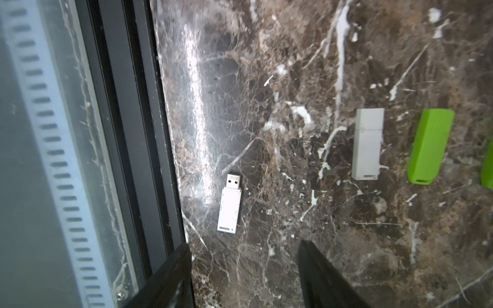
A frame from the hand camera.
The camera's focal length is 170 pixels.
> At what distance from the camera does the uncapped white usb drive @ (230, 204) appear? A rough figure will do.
16 cm from the camera.
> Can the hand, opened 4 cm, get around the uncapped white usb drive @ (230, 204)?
yes
